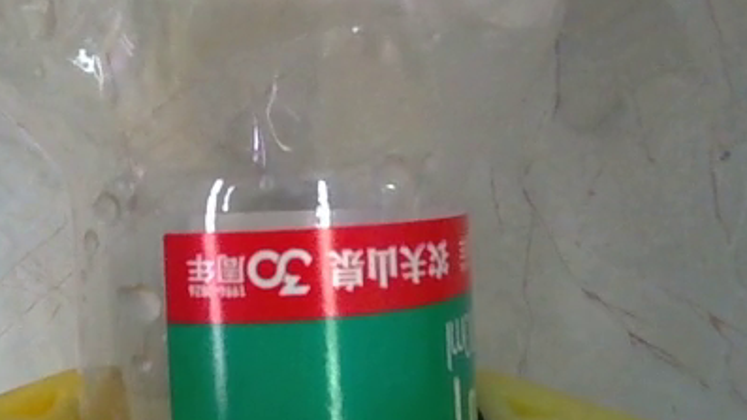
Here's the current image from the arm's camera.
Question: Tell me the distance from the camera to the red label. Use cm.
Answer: around 6.4 cm

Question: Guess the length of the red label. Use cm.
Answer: around 2.9 cm

